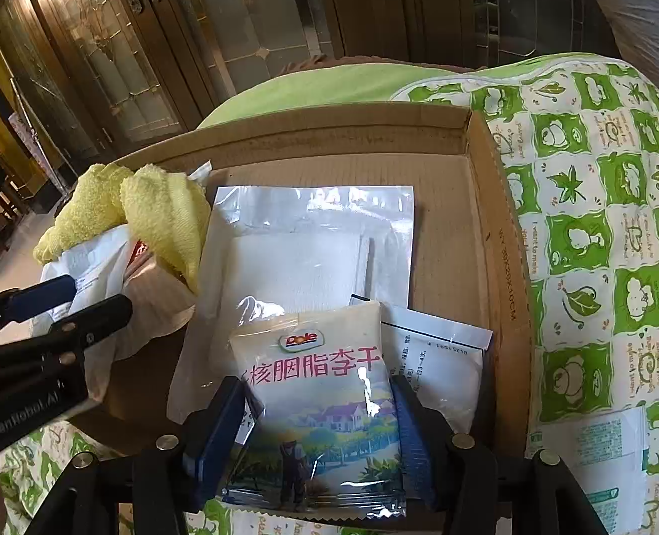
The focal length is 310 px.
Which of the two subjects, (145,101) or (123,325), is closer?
(123,325)

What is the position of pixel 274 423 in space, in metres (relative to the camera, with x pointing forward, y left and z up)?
(0.100, 0.019, -0.055)

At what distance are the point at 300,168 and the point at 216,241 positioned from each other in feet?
0.252

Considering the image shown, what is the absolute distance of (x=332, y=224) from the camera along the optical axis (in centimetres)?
16.5

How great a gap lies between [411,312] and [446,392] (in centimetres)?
3.9

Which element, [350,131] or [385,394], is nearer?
[385,394]

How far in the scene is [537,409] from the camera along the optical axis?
116 mm

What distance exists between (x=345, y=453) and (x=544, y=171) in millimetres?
194

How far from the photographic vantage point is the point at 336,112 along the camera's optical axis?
0.177 m

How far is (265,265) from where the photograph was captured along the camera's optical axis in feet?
0.518

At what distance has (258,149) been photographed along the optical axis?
204 mm

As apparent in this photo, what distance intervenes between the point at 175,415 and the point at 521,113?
11.28 inches

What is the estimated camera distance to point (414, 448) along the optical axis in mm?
79

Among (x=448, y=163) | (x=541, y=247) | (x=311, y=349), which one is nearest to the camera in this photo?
(x=311, y=349)

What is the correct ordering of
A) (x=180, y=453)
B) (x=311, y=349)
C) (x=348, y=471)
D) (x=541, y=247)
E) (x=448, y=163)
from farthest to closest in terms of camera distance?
1. (x=448, y=163)
2. (x=541, y=247)
3. (x=311, y=349)
4. (x=348, y=471)
5. (x=180, y=453)

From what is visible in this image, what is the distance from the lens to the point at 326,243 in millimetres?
159

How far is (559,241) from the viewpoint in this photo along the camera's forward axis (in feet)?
0.467

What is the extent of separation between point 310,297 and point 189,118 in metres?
1.432

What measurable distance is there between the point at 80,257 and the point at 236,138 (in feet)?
0.441

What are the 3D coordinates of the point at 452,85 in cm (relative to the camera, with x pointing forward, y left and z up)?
(19.6, -9.4, 14.3)

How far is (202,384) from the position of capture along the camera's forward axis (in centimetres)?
14.0

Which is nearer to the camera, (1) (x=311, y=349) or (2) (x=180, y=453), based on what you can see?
(2) (x=180, y=453)

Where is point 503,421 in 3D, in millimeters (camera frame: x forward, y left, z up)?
(100, -72, -59)
